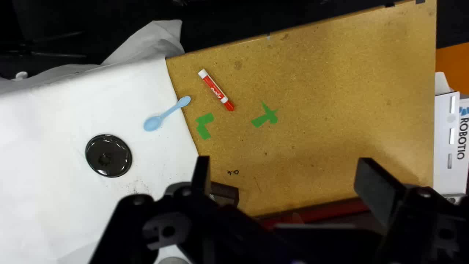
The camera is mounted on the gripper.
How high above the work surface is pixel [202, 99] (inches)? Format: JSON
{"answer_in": 0.0}
